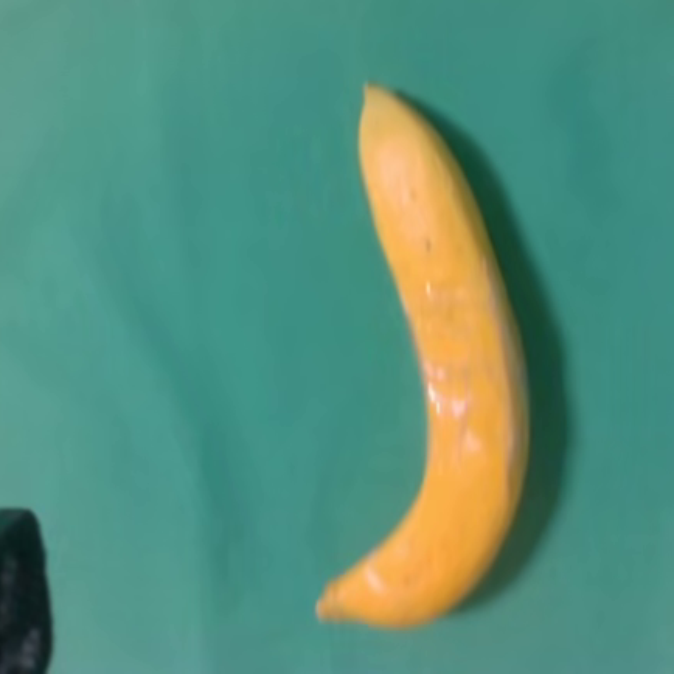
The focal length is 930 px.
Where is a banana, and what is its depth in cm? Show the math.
Position in the image: (446, 542)
Edges: (413, 625), (455, 160)
Apparent span = √((455 - 413)² + (625 - 160)²) = 467 px
True span ≈ 15.6 cm
Depth = focal length × true span / apparent span = 930 × 15.6 / 467 = 31.1 cm
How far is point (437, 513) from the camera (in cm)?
30.4
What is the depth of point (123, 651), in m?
0.374
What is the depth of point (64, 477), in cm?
36.5
